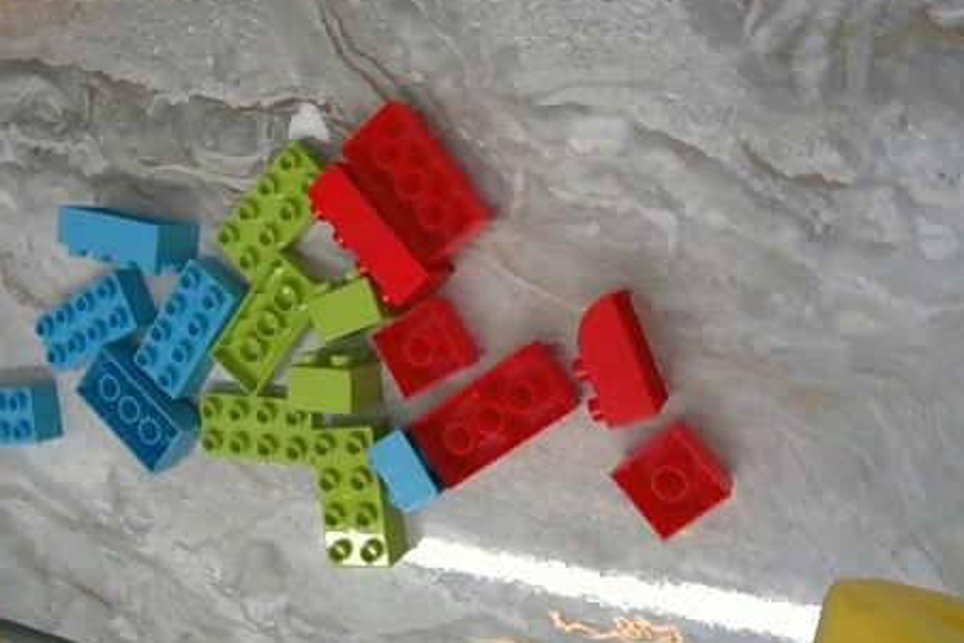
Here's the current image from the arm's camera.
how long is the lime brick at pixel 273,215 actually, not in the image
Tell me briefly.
Looks like 2.6 in.
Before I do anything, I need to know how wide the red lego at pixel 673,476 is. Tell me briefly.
About 1.3 in across.
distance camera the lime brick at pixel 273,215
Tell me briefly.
Estimated at 15.3 in.
